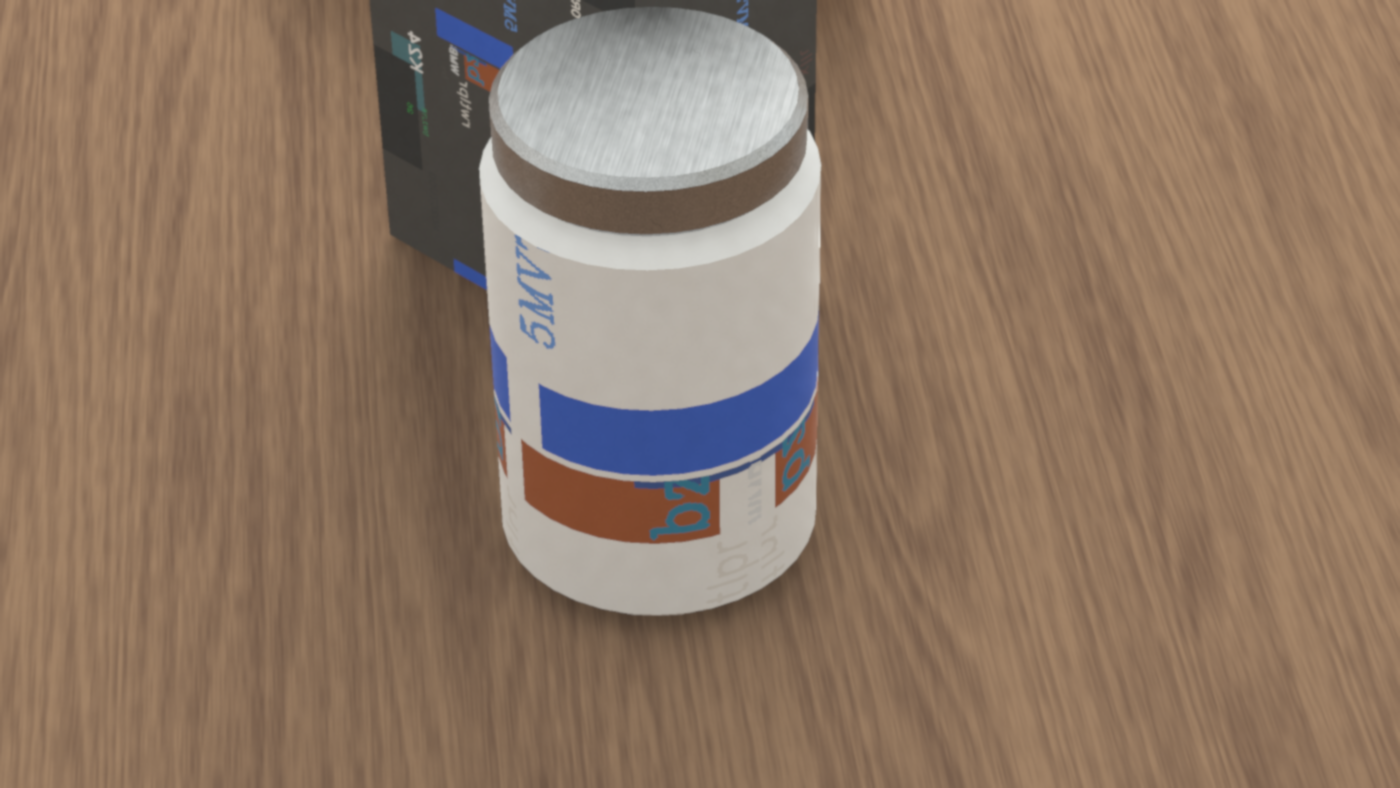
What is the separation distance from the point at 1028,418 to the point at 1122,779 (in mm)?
122

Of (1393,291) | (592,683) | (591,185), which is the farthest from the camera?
(1393,291)

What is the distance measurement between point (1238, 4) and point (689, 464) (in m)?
0.304

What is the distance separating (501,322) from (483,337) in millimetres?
116

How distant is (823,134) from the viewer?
909 mm

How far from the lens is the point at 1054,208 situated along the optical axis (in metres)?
0.882

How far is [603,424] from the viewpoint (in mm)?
722

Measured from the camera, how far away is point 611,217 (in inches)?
27.14

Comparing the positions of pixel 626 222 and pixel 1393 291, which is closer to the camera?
pixel 626 222

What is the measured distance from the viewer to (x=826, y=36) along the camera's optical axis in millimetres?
946

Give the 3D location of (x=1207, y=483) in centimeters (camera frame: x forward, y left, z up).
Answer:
(79.7, -12.0, -2.1)

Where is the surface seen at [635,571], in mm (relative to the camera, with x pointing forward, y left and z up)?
(747, 14, -39)

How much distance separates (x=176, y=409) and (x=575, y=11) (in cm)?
14.4

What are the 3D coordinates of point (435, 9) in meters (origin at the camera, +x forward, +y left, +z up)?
(0.812, 0.064, 0.093)

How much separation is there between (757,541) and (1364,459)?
156mm

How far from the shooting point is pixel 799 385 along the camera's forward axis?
0.737 m

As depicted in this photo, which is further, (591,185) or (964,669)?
(964,669)

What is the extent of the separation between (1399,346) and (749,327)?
8.09 inches

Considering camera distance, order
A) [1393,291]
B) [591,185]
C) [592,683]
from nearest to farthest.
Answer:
[591,185], [592,683], [1393,291]

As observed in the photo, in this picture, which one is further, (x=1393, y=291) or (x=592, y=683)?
(x=1393, y=291)

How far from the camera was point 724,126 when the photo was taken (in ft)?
2.290

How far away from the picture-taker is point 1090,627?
75.9 centimetres

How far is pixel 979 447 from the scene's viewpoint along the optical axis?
80.8cm
